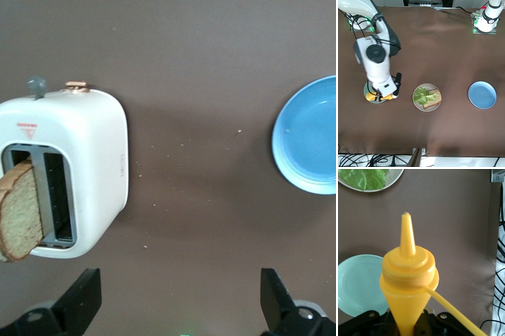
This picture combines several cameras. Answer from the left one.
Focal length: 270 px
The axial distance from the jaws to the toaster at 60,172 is 20.2 cm.
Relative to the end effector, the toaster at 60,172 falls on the left.
